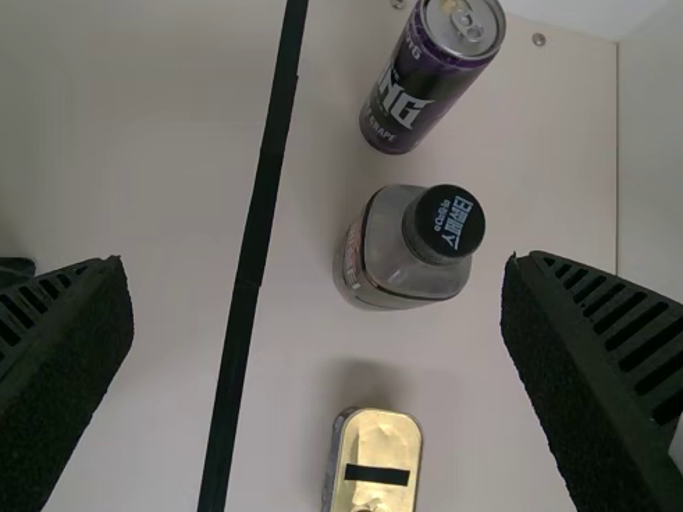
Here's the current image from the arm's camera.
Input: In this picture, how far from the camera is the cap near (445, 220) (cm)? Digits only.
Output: 27.3
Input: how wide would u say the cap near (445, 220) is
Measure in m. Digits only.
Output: 0.041
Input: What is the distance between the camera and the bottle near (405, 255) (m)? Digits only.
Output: 0.294
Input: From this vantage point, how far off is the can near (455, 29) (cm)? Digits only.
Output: 31.8
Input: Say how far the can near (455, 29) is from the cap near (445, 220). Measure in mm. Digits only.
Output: 122
